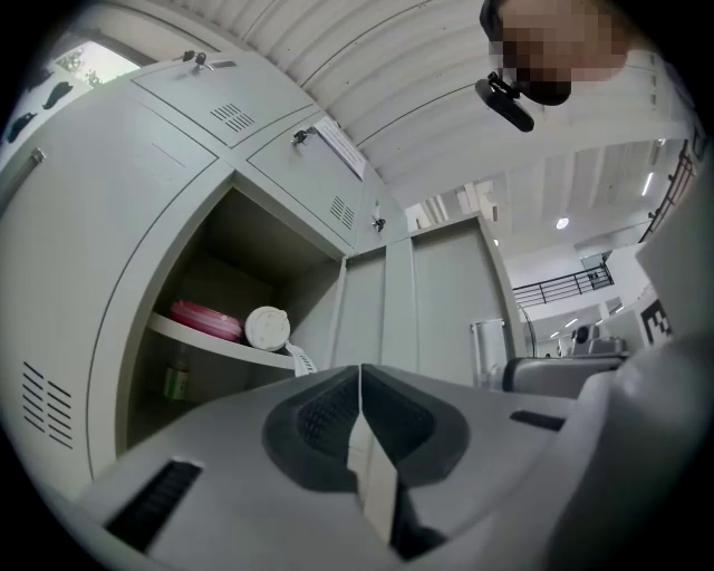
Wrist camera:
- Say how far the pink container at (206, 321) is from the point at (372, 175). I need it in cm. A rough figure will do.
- The real-world distance between the pink container at (206, 321) and the point at (372, 175) is approximately 65 centimeters.
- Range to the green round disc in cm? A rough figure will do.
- There isn't a green round disc in this view.
